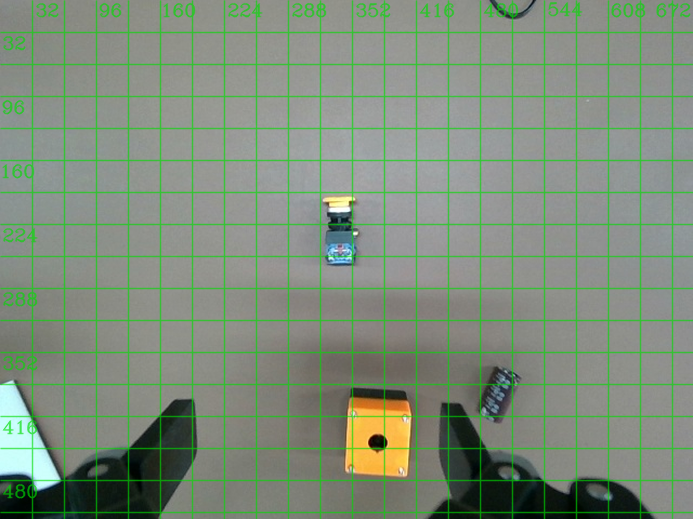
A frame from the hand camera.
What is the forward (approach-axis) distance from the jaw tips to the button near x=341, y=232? About 336mm.
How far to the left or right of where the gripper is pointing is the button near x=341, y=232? Right by 5mm.
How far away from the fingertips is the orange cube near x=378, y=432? About 341mm.
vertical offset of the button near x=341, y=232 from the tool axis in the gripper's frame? Up by 54mm.
